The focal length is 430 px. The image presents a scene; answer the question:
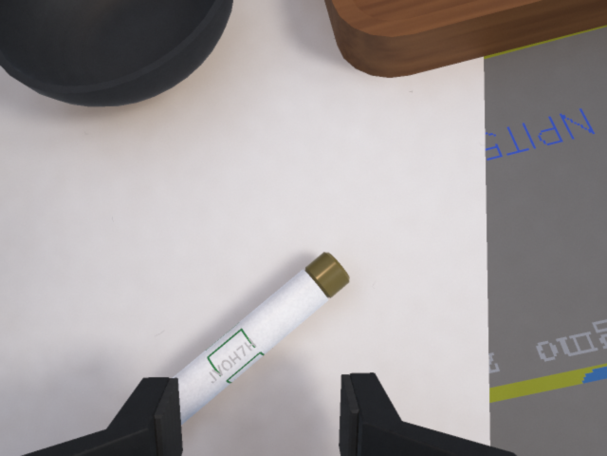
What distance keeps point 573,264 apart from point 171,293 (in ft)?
0.430

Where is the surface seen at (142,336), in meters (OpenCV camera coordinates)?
(-0.054, 0.037, 0.144)

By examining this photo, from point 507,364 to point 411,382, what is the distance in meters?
0.029

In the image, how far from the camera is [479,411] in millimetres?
122

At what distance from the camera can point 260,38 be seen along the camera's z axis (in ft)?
0.598

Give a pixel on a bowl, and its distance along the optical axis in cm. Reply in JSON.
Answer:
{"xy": [107, 46], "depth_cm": 18.9}

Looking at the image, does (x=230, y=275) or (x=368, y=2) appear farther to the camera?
(x=368, y=2)

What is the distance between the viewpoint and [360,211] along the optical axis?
0.486 ft

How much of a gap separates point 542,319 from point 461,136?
6.7 centimetres

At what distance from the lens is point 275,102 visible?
17.0cm

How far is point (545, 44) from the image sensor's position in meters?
0.161

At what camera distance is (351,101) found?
6.47 inches

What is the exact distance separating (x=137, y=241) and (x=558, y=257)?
0.470ft

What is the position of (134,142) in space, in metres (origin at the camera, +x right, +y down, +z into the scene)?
(-0.069, -0.034, 0.173)

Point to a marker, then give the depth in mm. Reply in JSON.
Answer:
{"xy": [259, 332], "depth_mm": 126}

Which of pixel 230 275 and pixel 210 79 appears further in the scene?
pixel 210 79

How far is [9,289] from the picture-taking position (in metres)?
0.159

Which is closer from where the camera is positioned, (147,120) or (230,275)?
(230,275)

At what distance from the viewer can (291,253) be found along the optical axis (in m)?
0.147
